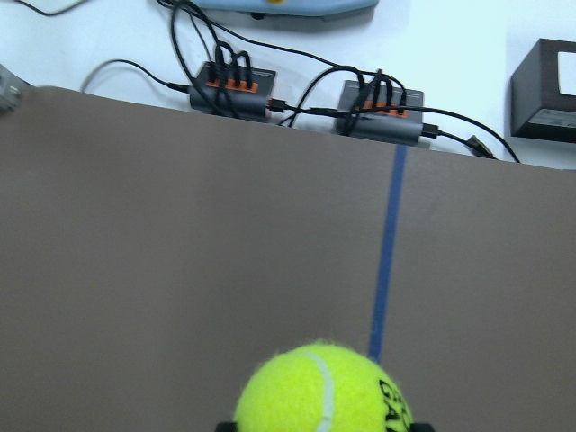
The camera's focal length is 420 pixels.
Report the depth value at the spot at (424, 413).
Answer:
That's 373 mm.
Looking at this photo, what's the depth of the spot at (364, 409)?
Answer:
Close to 131 mm.
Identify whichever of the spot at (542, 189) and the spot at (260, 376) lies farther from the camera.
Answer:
The spot at (542, 189), it's more distant.
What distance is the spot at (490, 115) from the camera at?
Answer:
Approximately 503 mm.
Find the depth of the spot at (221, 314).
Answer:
425 mm or so.
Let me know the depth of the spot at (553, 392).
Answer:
Roughly 359 mm.
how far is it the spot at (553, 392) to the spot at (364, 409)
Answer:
I'd say 322 mm.
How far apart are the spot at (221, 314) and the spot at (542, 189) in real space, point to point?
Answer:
Roughly 339 mm.
